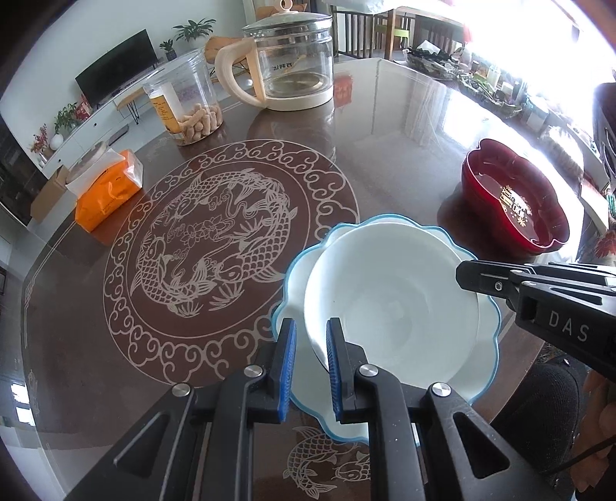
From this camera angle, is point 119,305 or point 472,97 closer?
point 119,305

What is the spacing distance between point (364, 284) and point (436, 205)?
6.73 inches

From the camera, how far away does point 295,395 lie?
13.6 centimetres

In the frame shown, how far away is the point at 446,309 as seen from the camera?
0.467 ft

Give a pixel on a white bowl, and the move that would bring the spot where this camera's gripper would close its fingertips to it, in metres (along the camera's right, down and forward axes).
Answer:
(393, 301), offset (0.060, -0.008, 0.034)

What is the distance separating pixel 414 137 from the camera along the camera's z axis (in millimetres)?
314

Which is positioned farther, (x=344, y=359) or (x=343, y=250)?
(x=343, y=250)

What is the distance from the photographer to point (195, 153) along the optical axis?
0.334 m

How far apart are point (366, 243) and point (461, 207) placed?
0.189m

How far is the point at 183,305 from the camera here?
8.84 inches

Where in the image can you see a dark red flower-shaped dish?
(516,204)

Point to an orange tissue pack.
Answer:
[108,193]

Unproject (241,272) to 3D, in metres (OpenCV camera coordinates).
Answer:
(-0.071, 0.008, 0.236)

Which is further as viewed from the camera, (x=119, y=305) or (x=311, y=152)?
(x=311, y=152)

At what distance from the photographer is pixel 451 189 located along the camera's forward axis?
0.264 m

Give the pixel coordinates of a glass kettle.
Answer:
[293,62]

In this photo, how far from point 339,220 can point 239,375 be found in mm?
205

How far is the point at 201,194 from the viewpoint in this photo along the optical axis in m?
0.289

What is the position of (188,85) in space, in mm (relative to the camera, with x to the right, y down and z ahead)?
(-198, -287, 260)

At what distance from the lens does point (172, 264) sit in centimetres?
24.7

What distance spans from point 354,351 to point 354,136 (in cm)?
32.3
